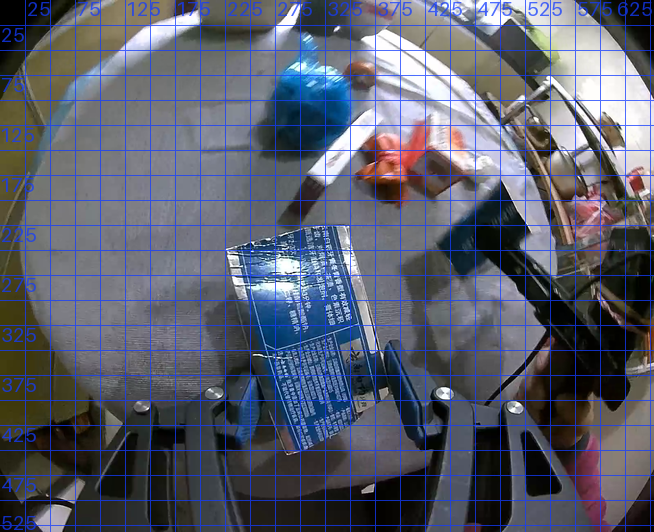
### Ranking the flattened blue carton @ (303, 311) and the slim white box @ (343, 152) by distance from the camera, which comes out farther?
slim white box

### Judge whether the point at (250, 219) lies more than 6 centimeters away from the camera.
Yes

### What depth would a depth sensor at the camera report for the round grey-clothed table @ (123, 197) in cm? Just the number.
13.1

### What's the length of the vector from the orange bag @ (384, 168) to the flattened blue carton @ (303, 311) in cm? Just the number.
14.8

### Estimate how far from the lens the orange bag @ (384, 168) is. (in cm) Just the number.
18.6

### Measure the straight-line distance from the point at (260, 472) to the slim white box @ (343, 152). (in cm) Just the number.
20.9

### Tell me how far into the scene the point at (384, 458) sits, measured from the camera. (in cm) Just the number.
14.8

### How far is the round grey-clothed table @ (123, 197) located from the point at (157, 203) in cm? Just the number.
3.2

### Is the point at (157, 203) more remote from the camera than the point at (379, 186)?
No

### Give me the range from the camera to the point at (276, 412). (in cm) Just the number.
8.8

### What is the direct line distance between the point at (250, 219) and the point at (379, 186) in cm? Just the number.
11.6

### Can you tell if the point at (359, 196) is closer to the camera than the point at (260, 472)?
No

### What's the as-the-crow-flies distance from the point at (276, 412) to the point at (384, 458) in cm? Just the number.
11.7

